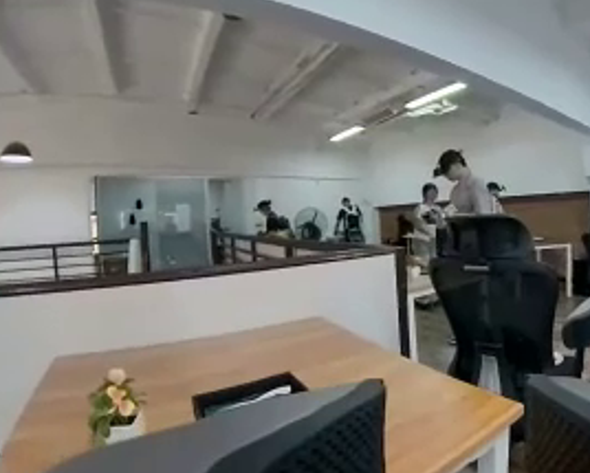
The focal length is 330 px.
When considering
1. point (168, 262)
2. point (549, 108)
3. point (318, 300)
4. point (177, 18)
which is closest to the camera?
point (318, 300)

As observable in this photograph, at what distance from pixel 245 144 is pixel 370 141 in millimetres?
2351

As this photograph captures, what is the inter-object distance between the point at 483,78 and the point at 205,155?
208.26 inches

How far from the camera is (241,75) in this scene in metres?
5.255

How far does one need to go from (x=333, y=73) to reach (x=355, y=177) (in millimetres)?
2111

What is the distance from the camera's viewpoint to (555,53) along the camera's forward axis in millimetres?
2196

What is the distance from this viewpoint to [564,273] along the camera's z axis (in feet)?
10.625

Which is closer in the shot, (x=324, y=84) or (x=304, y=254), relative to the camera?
(x=304, y=254)

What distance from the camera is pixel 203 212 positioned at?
691.9 cm

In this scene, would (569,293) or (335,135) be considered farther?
(335,135)

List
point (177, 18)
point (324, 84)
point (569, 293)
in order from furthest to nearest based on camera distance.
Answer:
point (324, 84)
point (177, 18)
point (569, 293)

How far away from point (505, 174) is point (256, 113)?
4.531m

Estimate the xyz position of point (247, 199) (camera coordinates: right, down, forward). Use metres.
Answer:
(-0.848, -0.655, 6.294)

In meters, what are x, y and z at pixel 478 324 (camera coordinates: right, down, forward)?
(0.630, 0.337, 1.054)

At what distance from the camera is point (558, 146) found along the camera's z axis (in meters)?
3.377

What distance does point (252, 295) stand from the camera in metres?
1.391

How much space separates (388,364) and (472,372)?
45.9 centimetres

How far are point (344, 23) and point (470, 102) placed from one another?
12.515 feet

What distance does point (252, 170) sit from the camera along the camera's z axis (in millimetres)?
6398

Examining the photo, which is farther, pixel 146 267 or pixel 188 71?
pixel 146 267

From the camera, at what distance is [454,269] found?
1081mm

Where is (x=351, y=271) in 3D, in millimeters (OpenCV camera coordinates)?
(249, 164, 1545)

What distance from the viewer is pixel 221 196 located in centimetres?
669.1
